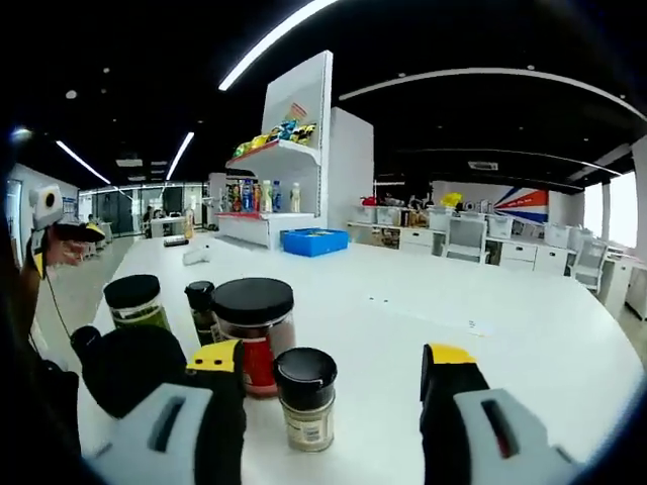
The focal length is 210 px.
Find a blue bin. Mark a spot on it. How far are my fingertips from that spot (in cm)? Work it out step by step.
Where the fingertips would meet: at (351, 330), depth ≈ 12.8 cm
Blue bin: at (315, 241), depth ≈ 87.8 cm
Ahead = object depth - fingertip depth = 87.8 - 12.8 = 75.0 cm
Right of the fingertips ≈ -8.5 cm
Down from the fingertips ≈ -6.1 cm
Straight-line distance = √(ahead² + right² + down²) = √(75.0² + (-8.5)² + (-6.1)²) = 75.7 cm
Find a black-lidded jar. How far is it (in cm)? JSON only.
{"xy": [304, 369], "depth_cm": 11.3}
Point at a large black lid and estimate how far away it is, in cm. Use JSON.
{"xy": [248, 300], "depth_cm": 17.6}
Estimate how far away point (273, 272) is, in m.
0.650
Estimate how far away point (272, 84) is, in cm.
139.6
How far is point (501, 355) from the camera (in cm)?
21.8
